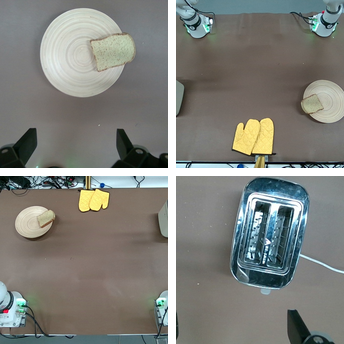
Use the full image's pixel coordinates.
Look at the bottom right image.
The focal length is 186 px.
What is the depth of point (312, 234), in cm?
58.8
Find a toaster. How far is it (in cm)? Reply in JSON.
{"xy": [270, 239], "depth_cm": 41.6}
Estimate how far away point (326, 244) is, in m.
0.591
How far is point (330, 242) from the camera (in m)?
0.589
